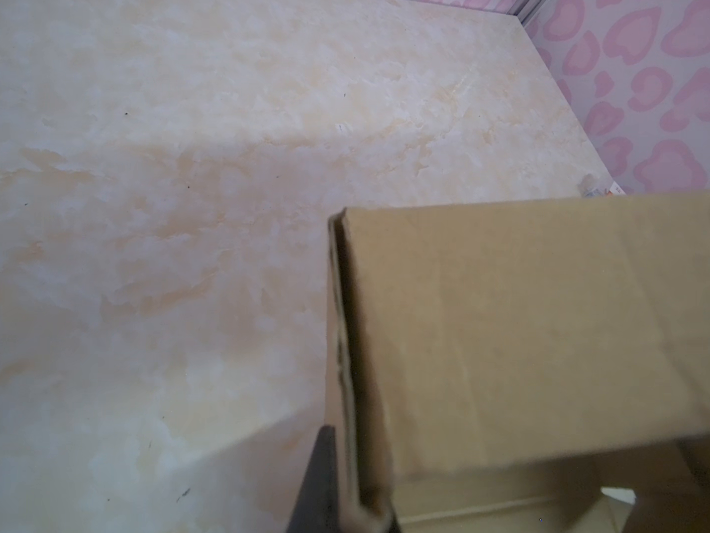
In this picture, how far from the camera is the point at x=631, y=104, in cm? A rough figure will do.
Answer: 57
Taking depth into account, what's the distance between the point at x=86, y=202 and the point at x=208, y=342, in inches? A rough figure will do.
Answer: 5
